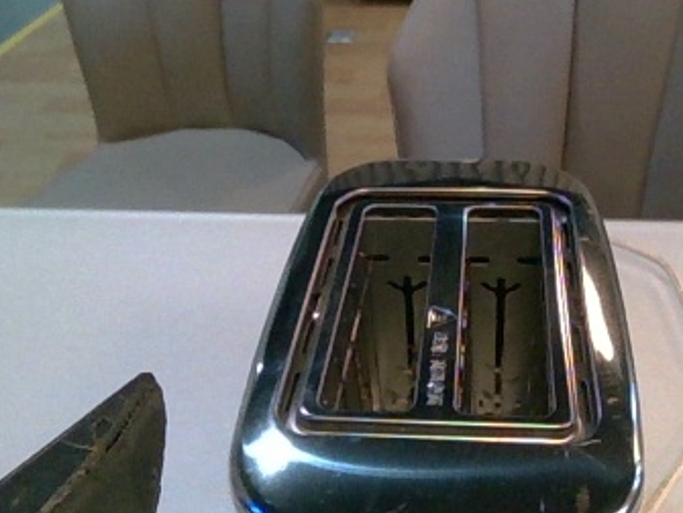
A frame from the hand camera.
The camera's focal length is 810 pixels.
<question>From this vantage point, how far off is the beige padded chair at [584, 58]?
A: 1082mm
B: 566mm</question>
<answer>A: 1082mm</answer>
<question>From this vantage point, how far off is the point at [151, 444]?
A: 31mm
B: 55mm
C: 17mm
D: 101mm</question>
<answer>D: 101mm</answer>
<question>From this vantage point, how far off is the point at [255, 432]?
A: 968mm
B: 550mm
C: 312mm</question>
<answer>C: 312mm</answer>
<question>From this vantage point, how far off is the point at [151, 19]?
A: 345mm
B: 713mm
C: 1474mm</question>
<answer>C: 1474mm</answer>
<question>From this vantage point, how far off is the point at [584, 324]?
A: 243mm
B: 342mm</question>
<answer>B: 342mm</answer>
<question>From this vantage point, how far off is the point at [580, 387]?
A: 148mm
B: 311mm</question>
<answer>B: 311mm</answer>
